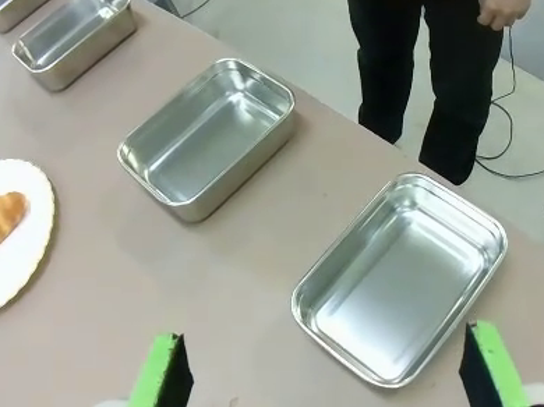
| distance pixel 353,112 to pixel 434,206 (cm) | 132 |
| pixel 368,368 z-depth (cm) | 44 |
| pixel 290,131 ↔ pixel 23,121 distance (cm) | 41 |
